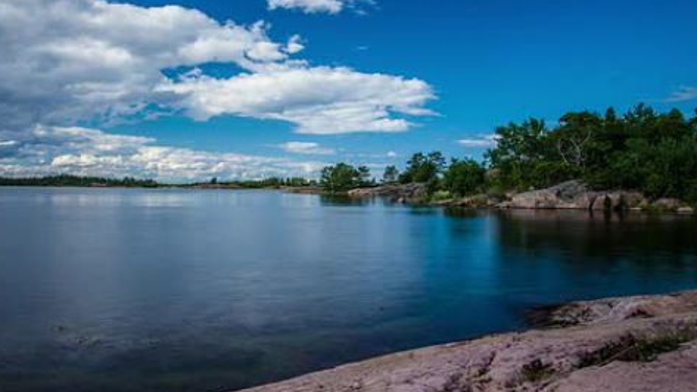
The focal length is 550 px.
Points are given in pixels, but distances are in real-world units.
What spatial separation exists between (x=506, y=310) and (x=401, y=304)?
4.60 m

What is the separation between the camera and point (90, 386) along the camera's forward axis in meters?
14.6

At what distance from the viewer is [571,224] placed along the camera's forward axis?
68.8 m

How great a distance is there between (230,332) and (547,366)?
12.9 metres

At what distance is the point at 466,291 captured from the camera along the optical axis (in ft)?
95.0

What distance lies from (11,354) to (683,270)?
118ft

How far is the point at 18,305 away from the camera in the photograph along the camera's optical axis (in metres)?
24.0

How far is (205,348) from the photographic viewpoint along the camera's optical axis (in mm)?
18208

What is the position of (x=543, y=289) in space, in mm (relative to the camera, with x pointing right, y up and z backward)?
(10043, -4824, -28886)

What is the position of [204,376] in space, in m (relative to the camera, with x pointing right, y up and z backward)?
(-4.05, -5.05, -15.47)

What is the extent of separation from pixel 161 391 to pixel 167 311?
9631 mm

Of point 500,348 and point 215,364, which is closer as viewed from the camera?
point 500,348

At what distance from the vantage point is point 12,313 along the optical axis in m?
22.7

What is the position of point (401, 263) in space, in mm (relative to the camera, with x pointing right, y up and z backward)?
(3746, -4747, -39308)

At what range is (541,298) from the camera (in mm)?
26562

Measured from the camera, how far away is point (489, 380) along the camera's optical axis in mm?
9946

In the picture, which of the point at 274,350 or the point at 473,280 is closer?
the point at 274,350

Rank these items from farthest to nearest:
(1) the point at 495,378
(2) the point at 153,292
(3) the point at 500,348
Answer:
(2) the point at 153,292 → (3) the point at 500,348 → (1) the point at 495,378

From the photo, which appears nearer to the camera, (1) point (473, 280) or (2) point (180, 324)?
(2) point (180, 324)

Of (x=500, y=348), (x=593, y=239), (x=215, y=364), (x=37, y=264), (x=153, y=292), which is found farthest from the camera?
(x=593, y=239)

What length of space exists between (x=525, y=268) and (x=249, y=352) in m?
23.2

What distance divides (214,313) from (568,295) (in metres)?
16.8

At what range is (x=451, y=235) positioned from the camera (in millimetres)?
59772
